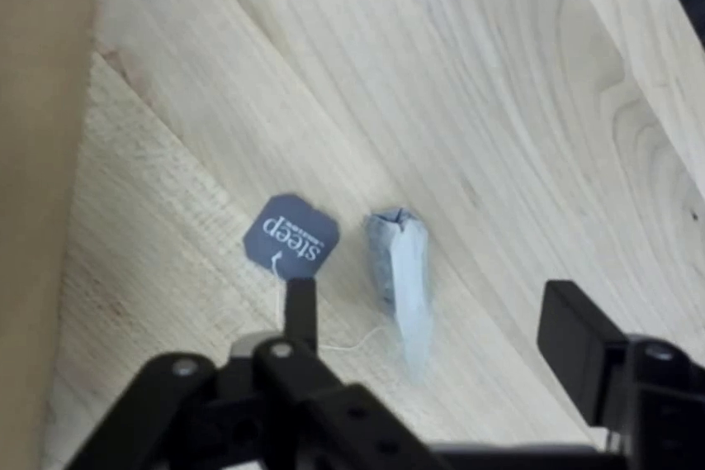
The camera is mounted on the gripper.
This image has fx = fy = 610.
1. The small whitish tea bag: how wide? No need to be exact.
The breadth of the small whitish tea bag is about 2 centimetres.
